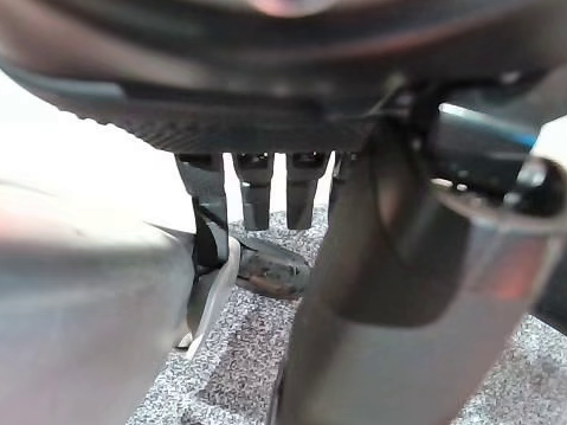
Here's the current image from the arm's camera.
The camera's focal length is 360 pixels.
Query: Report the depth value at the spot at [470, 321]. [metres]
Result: about 0.065 m
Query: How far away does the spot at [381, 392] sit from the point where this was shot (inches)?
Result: about 3.1 in
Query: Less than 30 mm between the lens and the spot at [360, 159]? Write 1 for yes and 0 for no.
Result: 0
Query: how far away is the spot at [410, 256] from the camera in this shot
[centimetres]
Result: about 6.1 cm
